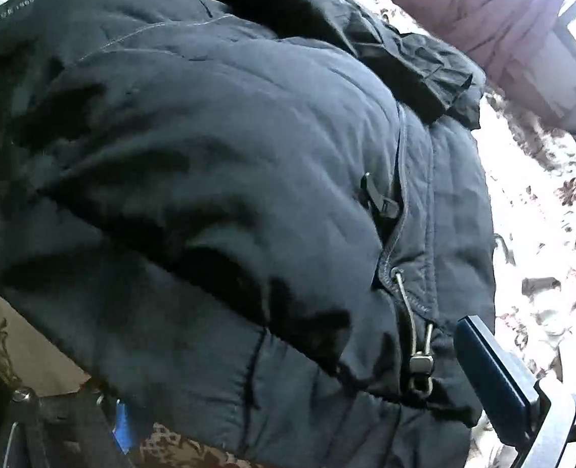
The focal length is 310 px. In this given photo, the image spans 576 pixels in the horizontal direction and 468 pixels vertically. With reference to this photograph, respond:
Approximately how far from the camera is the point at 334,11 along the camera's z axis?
22.8 centimetres

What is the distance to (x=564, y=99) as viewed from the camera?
881mm

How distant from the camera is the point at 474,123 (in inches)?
8.95

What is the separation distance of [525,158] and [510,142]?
9.0cm

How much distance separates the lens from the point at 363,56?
221 millimetres

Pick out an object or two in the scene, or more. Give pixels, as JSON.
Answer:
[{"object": "jacket", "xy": [197, 172]}]

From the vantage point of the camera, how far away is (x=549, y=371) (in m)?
0.247

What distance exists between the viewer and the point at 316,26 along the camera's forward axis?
0.222 meters

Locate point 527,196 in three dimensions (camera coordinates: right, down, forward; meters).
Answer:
(0.639, -0.100, 0.658)

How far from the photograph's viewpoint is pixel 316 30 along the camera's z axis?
222mm

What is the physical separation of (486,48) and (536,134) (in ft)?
1.339

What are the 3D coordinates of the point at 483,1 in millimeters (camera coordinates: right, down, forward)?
(733, -922, 784)

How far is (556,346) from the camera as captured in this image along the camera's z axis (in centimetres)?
27.0
